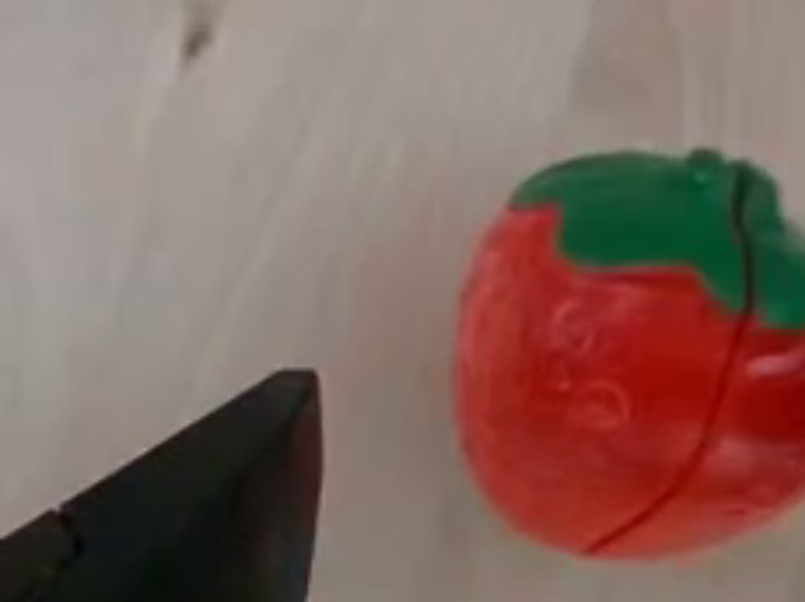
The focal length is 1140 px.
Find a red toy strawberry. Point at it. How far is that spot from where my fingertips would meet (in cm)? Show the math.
Where the fingertips would meet: pixel (567, 420), depth ≈ 11.0 cm
Red toy strawberry: pixel (656, 309), depth ≈ 11.4 cm
Forward = object depth − fingertip depth = 11.4 − 11.0 = 0.4 cm
Right of the fingertips ≈ 0.9 cm
Down from the fingertips ≈ -1.0 cm
Distance = √(forward² + right² + down²) = √(0.4² + 0.9² + (-1.0)²) = 1.4 cm
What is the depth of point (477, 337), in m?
0.13
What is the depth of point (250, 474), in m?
0.08
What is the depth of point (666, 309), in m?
0.11
